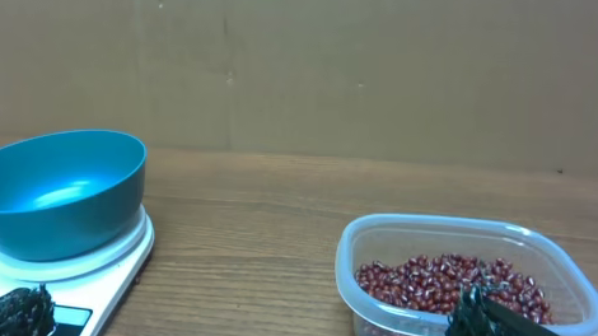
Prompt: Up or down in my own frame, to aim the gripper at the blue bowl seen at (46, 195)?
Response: Move down.

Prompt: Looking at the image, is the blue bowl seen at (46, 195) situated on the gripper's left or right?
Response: Confirmed: left.

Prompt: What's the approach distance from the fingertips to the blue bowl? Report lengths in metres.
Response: It's 0.311 metres.

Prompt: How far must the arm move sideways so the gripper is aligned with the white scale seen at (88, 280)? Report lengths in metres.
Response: My estimate is 0.142 metres to the left.

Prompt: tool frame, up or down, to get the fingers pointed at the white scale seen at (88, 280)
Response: Move the gripper down.

